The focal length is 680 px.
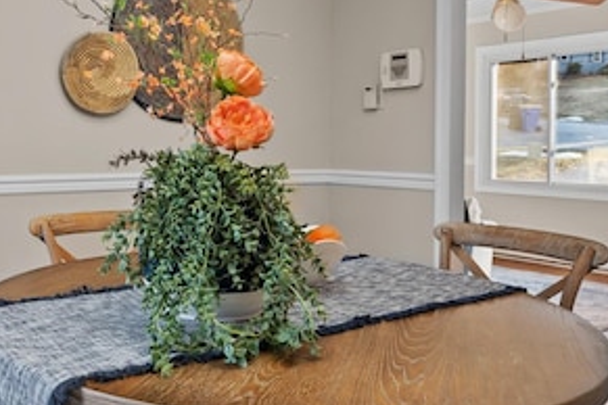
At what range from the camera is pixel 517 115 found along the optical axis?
7.84 metres

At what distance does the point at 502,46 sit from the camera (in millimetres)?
7812

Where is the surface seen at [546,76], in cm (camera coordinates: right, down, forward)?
(244, -134, 762)

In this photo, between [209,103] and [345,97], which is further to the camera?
[345,97]

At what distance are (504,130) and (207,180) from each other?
286 inches

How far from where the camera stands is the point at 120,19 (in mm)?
2969

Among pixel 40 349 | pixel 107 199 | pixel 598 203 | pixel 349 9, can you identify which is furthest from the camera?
pixel 598 203

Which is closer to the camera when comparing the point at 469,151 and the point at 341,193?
the point at 341,193

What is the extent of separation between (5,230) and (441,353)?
80.3 inches

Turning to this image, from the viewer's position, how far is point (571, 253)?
2.09 m

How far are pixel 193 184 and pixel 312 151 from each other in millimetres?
2741

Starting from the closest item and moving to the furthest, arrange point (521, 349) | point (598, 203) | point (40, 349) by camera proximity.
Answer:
point (40, 349) < point (521, 349) < point (598, 203)

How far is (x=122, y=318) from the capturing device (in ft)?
4.23

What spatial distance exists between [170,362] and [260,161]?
98.1 inches

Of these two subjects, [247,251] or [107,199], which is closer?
[247,251]

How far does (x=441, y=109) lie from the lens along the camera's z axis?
335 centimetres

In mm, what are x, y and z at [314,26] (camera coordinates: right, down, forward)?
(49, -982, 3771)

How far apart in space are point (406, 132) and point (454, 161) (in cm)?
28

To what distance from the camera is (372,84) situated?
144 inches

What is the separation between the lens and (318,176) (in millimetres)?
3853

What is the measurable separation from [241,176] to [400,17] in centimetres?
262

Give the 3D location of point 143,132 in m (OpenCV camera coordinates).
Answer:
(-0.76, -0.33, 3.11)

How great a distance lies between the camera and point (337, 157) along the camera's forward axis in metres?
3.87
